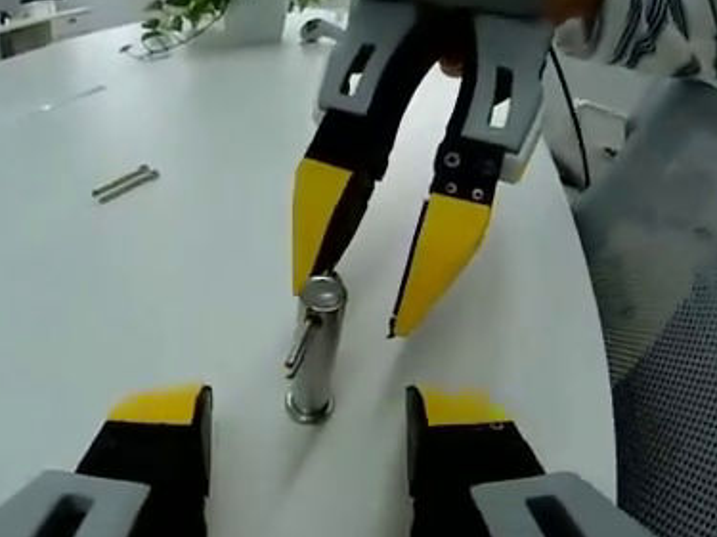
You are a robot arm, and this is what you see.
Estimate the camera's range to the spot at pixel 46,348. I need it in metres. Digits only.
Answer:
0.139
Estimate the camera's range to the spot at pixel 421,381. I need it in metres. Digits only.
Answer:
0.168
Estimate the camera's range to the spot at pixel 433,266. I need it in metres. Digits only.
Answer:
0.123
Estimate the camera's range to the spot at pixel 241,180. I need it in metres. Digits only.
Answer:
0.275
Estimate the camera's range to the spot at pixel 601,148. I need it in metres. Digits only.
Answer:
1.383
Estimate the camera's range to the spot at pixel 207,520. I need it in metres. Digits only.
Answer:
0.108
